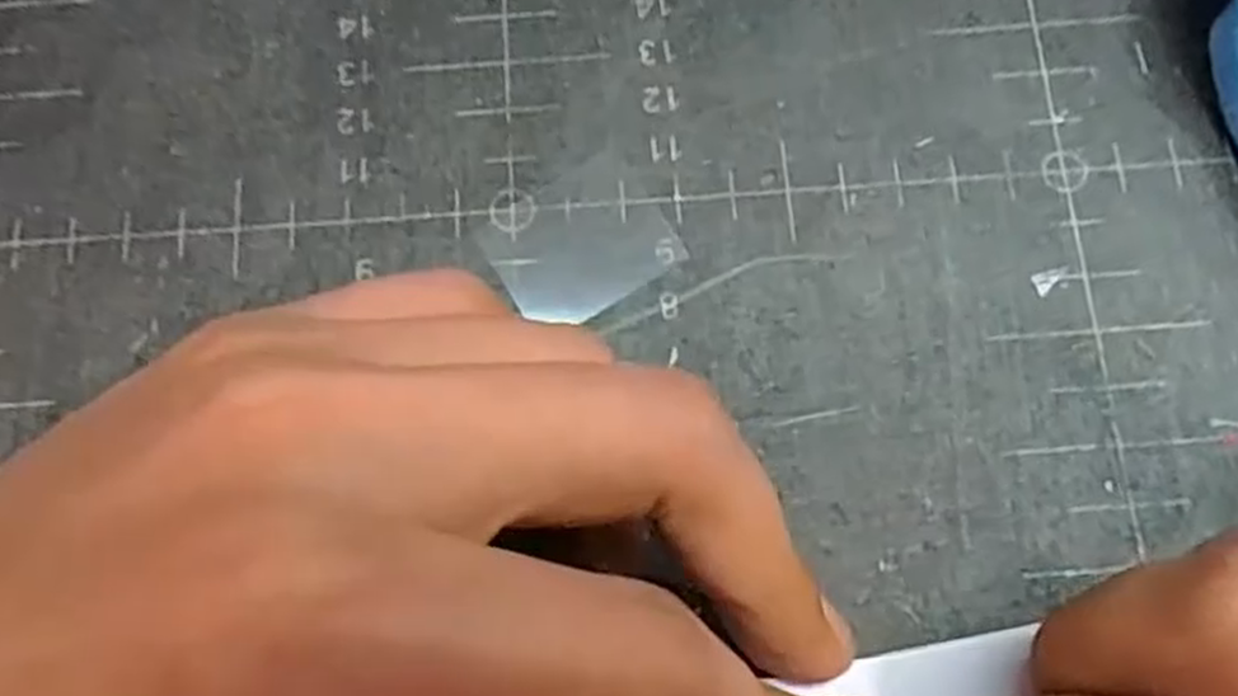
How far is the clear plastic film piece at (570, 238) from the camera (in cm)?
17.0
